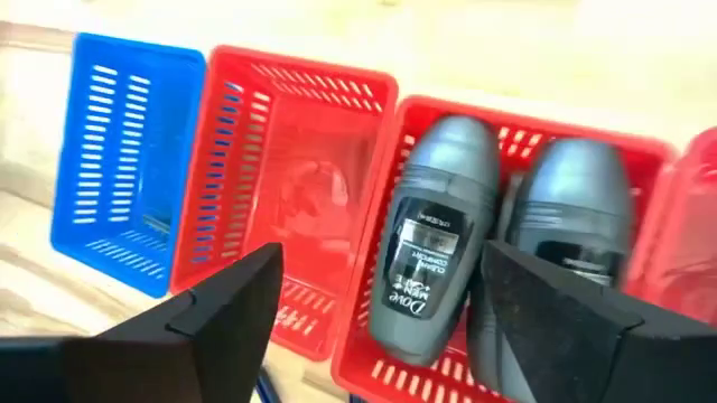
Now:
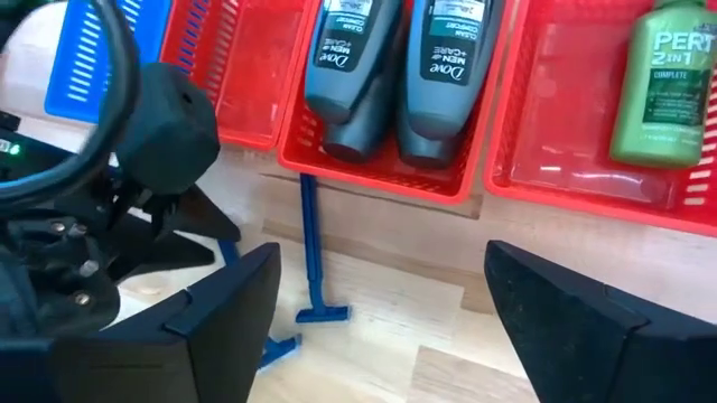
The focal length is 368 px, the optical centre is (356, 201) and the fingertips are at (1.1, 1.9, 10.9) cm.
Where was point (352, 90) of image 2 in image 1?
[429, 339]
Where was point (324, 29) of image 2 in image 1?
[395, 261]
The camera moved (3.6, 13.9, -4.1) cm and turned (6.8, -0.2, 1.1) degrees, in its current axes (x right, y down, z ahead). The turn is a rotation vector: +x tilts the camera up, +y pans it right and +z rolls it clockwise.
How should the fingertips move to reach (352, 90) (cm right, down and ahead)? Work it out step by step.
Match in image 1: (429, 339)
Lens distortion: small
With the camera's turn undone = (429, 339) rotated by (-6.8, 0.2, -1.1) degrees = (438, 390)
Disparity in y = 390 - 90 = 300 px
Pixels from centre = 390 - 201 = 189 px
Depth = (focal length · move down - pixels from centre · move ahead) / disparity = (368 · 13.9 - 189 · (-4.1)) / 300 = (5115.2 - (-774.9)) / 300 = 5890.1 / 300 = 19.6 cm
Right of the camera = (x - centre x) · depth / focal length = (352 - 356) · 19.6 / 368 = -0.2 cm
Down from the camera = (y - centre y) · depth / focal length = (90 - 201) · 19.6 / 368 = -5.9 cm
From the fingertips = (right, down, depth) - fingertips = (-0.2, -5.9, 19.6) - (1.1, 1.9, 10.9) = (-1.3, -7.8, 8.7) cm
Between the fingers? no
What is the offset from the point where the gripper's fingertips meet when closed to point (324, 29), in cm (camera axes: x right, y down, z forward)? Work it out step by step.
Match in image 1: (395, 261)
Lens distortion: small
With the camera's turn undone = (395, 261) rotated by (-6.8, 0.2, -1.1) degrees = (399, 306)
Disparity in y = 306 - 29 = 277 px
Pixels from centre = 306 - 201 = 105 px
Depth = (focal length · move down - pixels from centre · move ahead) / disparity = (368 · 13.9 - 105 · (-4.1)) / 277 = (5115.2 - (-430.5)) / 277 = 5545.7 / 277 = 20.0 cm
Right of the camera = (x - centre x) · depth / focal length = (324 - 356) · 20.0 / 368 = -1.7 cm
Down from the camera = (y - centre y) · depth / focal length = (29 - 201) · 20.0 / 368 = -9.3 cm
From the fingertips = (right, down, depth) - fingertips = (-1.7, -9.3, 20.0) - (1.1, 1.9, 10.9) = (-2.8, -11.2, 9.1) cm
Between the fingers? no
